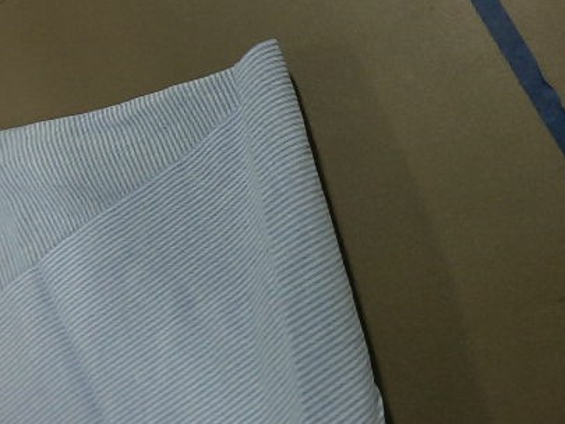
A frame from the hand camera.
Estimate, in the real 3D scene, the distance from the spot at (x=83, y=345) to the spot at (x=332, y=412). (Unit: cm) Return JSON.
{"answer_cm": 13}
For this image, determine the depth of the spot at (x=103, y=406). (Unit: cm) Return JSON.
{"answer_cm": 30}
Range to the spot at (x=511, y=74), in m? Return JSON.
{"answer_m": 0.26}
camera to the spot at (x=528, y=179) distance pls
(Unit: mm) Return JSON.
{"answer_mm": 251}
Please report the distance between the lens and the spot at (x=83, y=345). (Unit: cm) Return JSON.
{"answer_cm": 31}
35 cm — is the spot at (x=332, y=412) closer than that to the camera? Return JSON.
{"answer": true}
